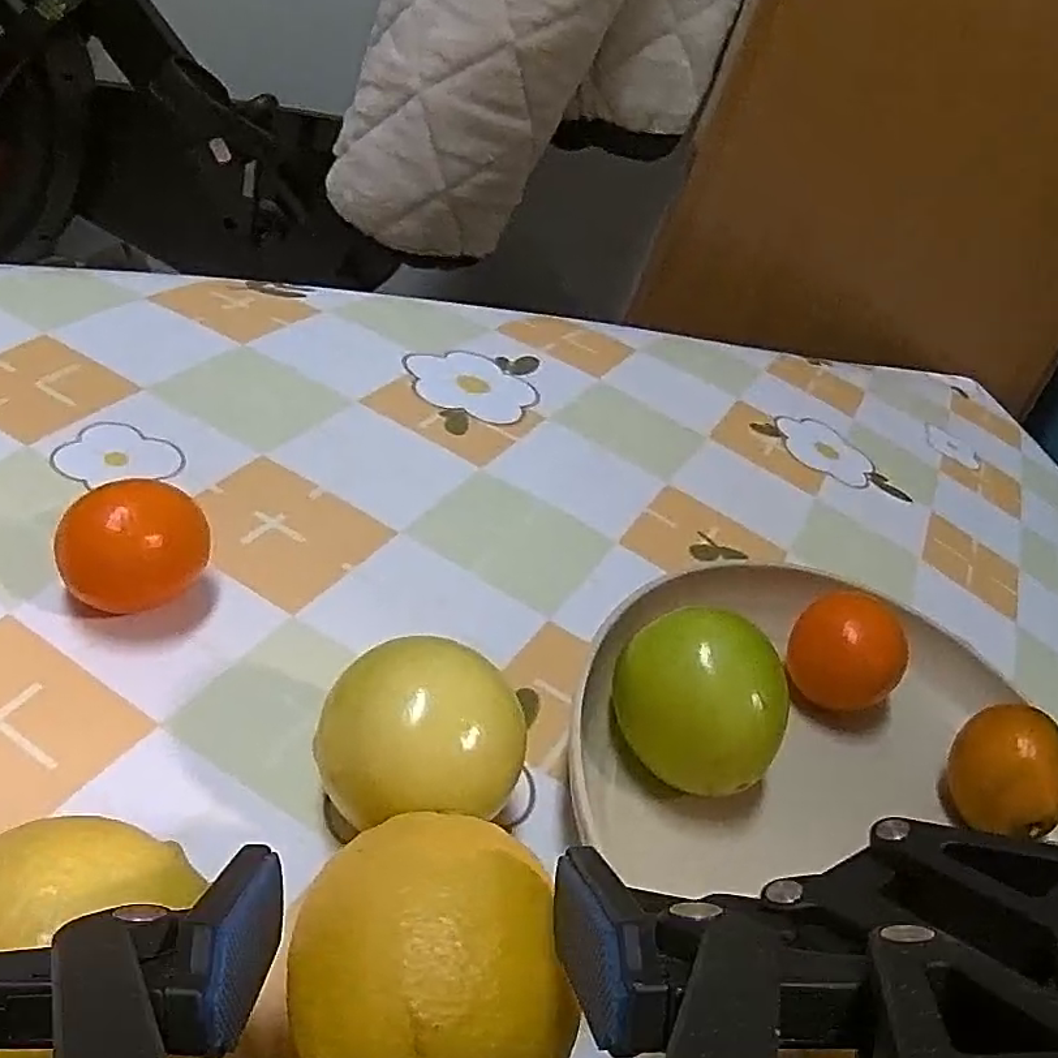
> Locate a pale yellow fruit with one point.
x=422, y=731
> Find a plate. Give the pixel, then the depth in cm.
x=588, y=762, 22.8 centimeters
